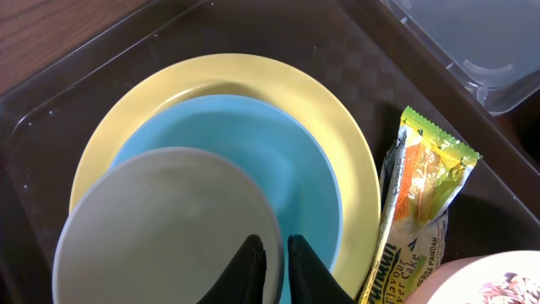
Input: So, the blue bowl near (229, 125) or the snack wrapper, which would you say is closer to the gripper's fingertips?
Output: blue bowl
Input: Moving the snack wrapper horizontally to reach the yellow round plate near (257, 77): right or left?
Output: left
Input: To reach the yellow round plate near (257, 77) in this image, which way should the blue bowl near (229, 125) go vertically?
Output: up
